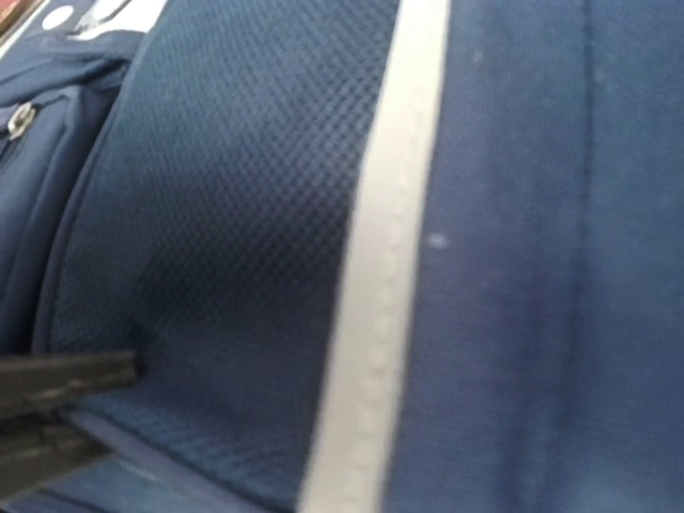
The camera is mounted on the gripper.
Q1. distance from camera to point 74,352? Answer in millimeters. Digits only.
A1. 118

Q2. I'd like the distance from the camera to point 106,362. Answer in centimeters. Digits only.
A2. 9.6

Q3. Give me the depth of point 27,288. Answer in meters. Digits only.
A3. 0.129

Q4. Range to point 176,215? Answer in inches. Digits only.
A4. 4.3

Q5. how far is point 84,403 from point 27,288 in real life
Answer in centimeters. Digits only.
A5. 5.3

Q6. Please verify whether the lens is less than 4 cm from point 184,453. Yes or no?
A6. No

